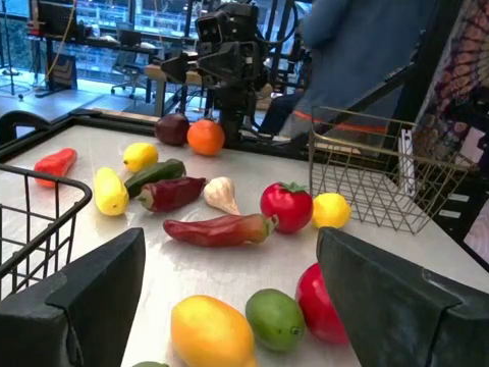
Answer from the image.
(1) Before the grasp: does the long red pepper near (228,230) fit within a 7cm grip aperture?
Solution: yes
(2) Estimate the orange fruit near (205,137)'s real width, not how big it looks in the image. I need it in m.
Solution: 0.074m
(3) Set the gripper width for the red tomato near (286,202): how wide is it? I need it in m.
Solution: 0.066m
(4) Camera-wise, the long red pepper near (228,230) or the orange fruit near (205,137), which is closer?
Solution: the long red pepper
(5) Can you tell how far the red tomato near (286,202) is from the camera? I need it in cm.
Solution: 42.6cm
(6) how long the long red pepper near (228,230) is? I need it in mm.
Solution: 129mm
